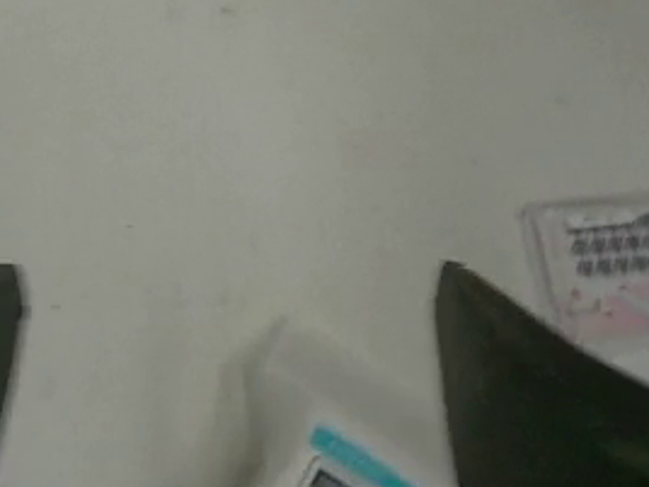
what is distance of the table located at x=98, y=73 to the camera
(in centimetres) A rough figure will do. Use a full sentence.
Seen from the camera, the table located at x=98, y=73 lies at a depth of 38 cm.
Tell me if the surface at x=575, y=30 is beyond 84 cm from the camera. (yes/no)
no
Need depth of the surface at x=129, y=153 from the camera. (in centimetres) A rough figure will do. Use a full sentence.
The surface at x=129, y=153 lies at roughly 37 cm from the camera.
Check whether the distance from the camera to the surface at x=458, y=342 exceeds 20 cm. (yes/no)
no
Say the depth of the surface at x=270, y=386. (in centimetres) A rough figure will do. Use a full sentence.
From the viewpoint of this photo, the surface at x=270, y=386 is 35 cm away.
